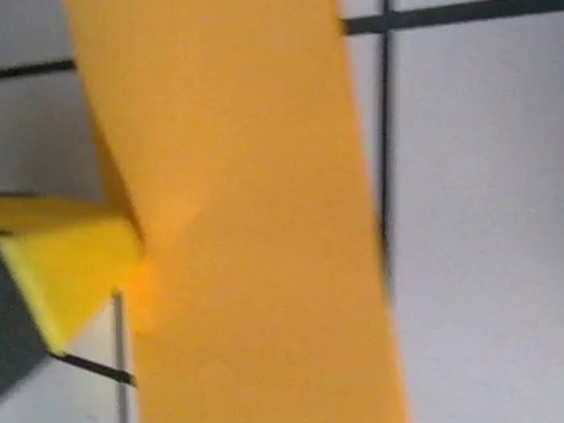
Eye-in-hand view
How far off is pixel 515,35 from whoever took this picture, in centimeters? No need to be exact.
12 centimeters.
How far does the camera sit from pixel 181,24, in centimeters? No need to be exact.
18 centimeters.
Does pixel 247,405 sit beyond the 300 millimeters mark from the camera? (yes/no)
No.
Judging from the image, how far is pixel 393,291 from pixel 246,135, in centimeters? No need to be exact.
6 centimeters.
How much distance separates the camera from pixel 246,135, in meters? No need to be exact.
0.17 meters.
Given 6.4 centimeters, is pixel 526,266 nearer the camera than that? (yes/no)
No.
